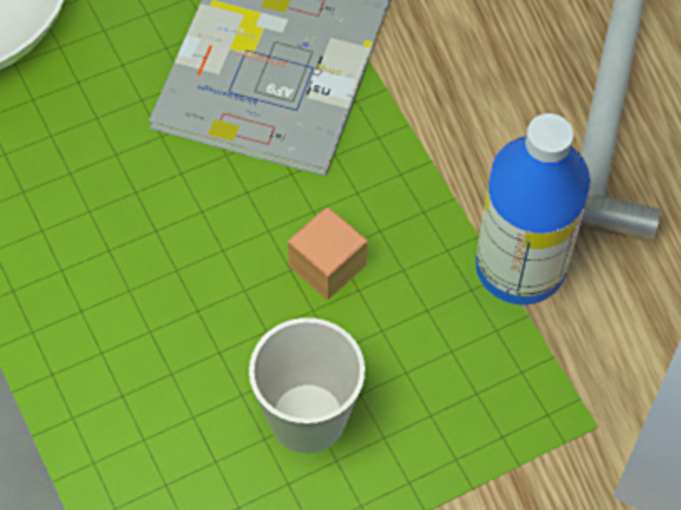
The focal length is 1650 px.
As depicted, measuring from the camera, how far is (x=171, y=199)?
4.140ft

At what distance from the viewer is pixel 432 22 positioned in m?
1.347

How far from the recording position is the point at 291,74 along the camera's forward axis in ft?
4.283

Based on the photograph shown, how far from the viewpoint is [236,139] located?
50.22 inches

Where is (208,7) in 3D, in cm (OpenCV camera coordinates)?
(-10.6, -19.9, 133.6)

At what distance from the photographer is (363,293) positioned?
122.5cm

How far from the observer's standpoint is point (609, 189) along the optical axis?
1.272m

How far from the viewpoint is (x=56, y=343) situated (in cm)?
120.3

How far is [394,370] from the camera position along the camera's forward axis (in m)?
1.195
